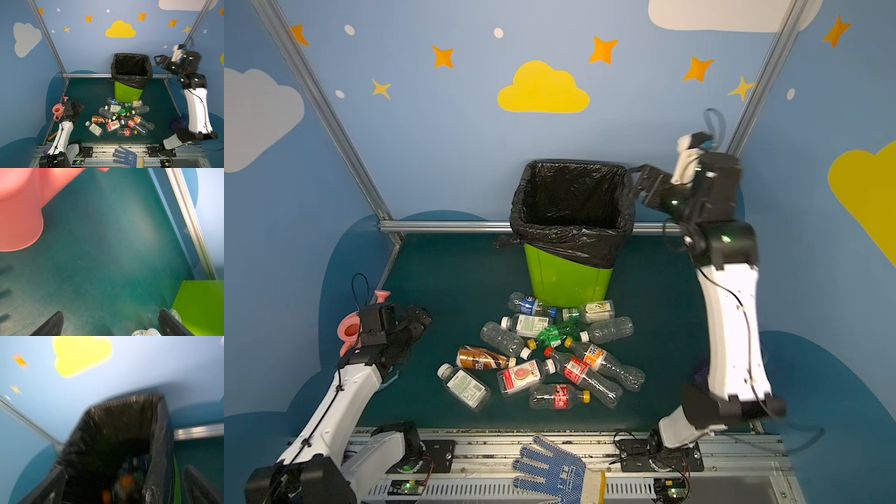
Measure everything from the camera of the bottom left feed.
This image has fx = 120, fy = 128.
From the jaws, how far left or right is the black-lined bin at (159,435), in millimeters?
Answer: Right by 82 mm.
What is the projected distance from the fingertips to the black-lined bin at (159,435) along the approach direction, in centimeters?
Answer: 12.6 cm.
